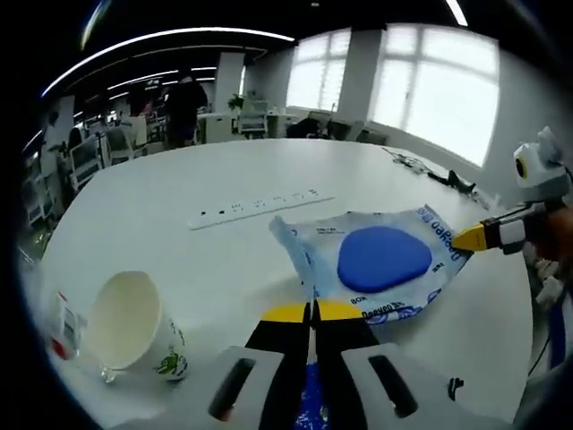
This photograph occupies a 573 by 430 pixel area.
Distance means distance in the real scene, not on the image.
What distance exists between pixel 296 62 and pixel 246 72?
2516 mm

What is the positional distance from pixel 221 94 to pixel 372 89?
405.3cm

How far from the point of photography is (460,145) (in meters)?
1.468

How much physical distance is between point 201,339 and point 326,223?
0.169 meters

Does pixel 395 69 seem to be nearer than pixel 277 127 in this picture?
Yes

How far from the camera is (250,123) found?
104.37 inches

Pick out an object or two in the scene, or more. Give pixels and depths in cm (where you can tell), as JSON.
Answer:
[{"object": "clear packet", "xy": [367, 269]}, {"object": "white table", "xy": [170, 197], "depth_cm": 31.4}, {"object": "tipped cup", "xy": [134, 327]}]

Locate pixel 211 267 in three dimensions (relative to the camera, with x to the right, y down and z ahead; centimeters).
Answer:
(-11.2, 5.5, 20.4)

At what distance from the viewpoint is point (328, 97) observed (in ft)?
9.538

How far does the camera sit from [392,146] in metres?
2.210

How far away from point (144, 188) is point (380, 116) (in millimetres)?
2820

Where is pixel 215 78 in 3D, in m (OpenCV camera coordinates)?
(-2.504, -3.968, 3.727)

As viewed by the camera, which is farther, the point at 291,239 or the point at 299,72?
the point at 299,72

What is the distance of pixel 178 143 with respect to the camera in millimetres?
1746

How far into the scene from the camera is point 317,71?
2.870 m

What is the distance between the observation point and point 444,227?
0.611 ft

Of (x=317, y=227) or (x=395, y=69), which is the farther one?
(x=395, y=69)

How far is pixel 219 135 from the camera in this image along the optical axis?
2.426 metres
